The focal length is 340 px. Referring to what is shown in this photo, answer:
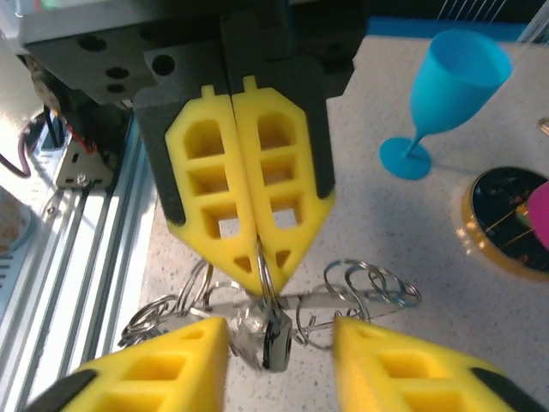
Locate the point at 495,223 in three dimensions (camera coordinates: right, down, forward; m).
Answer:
(0.272, 0.018, 0.412)

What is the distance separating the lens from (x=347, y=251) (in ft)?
1.329

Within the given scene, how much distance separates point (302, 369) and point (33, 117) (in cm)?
49.1

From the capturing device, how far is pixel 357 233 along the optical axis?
0.417m

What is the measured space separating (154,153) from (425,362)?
0.275 feet

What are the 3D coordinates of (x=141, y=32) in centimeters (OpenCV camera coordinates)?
(-3.7, -4.8, 9.1)

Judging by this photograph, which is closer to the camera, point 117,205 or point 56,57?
point 56,57

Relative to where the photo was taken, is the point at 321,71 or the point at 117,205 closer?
the point at 321,71

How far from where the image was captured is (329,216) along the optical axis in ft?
1.398

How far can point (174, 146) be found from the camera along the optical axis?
93 millimetres

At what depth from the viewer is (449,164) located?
18.87 inches

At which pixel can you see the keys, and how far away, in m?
(274, 348), 0.111 m

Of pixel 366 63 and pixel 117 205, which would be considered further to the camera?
pixel 366 63

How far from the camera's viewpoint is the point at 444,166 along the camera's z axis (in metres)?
0.476

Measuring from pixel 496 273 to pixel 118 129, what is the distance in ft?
1.694

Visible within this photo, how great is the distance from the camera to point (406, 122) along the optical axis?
1.682 ft

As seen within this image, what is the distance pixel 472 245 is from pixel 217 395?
42.7 centimetres

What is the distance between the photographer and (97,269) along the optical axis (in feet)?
1.235
